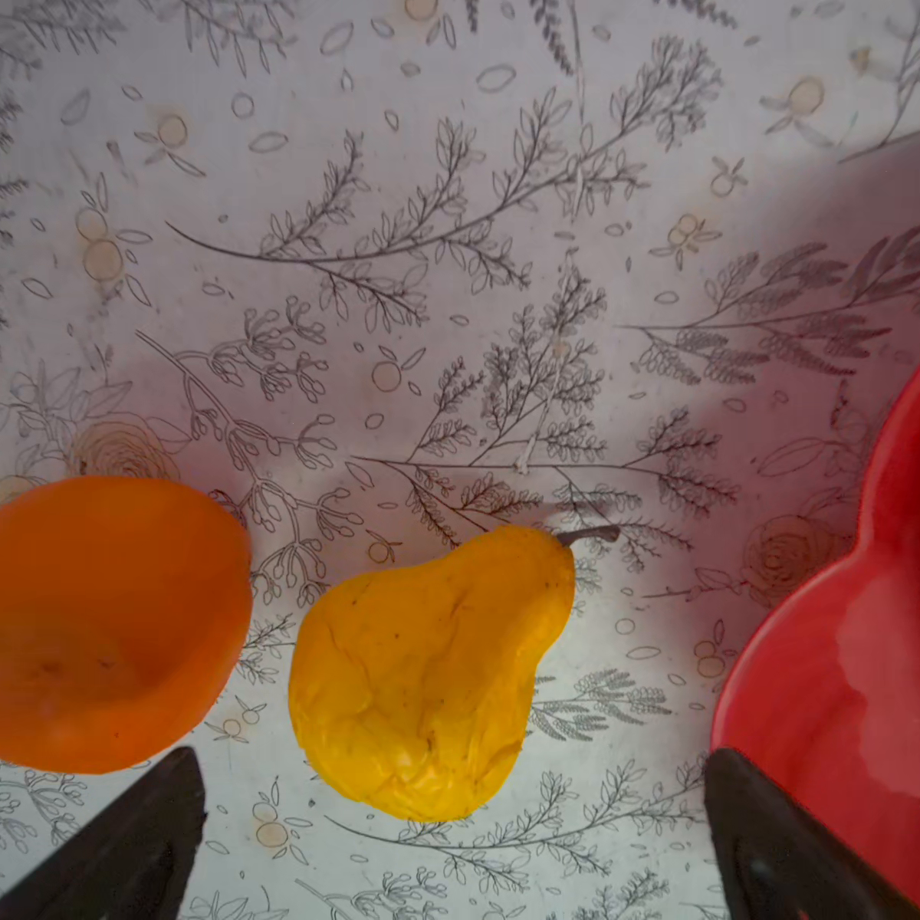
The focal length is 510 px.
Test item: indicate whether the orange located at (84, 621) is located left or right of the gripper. Left.
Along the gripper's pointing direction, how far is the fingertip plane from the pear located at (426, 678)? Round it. 1 inch.
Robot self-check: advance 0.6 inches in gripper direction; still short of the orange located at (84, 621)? Yep.
